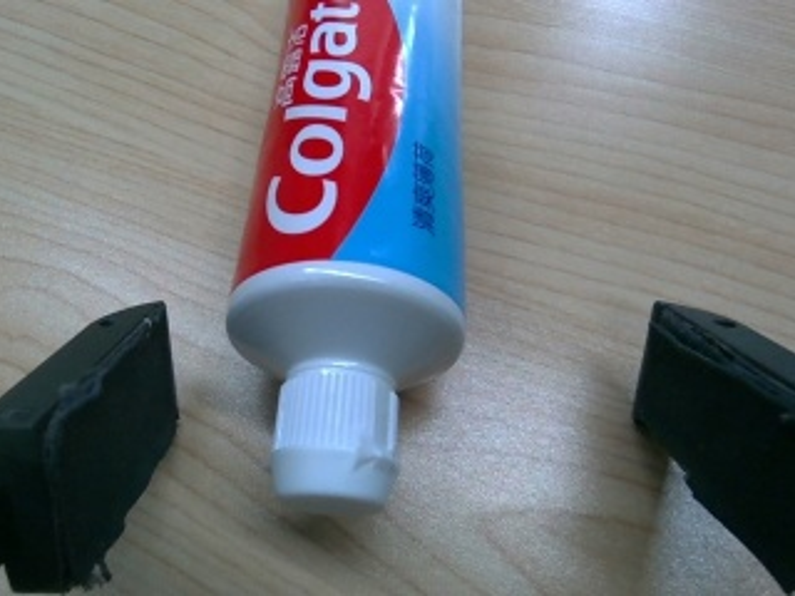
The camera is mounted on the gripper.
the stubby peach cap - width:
No stubby peach cap in view
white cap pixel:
x=339, y=433
